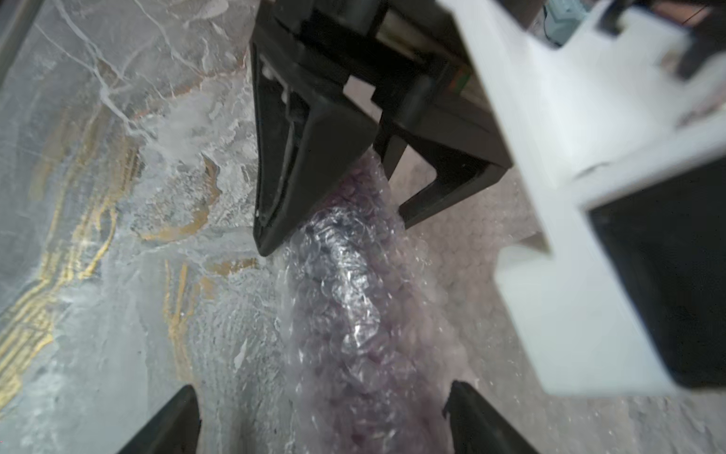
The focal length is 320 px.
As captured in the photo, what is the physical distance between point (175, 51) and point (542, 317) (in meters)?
0.224

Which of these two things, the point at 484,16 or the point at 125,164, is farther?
the point at 125,164

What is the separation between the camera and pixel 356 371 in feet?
0.331

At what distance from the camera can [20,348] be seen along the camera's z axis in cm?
10.6

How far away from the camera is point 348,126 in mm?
89

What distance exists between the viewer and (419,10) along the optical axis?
7.7 cm

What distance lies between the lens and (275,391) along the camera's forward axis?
5.41 inches

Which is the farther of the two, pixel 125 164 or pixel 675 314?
pixel 125 164

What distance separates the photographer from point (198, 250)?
0.145 meters

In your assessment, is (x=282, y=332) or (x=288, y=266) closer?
(x=288, y=266)

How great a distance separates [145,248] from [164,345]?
0.139 feet

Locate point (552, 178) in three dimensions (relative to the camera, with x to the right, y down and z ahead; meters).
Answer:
(0.037, -0.009, 0.067)

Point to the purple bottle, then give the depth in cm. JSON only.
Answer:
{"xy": [359, 433], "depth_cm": 9.6}

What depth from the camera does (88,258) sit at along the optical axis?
12.5 cm

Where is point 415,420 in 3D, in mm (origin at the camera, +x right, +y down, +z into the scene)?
(15, 55, 99)

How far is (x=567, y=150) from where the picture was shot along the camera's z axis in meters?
0.072

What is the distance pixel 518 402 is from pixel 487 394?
0.020 meters

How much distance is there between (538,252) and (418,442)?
0.210 ft
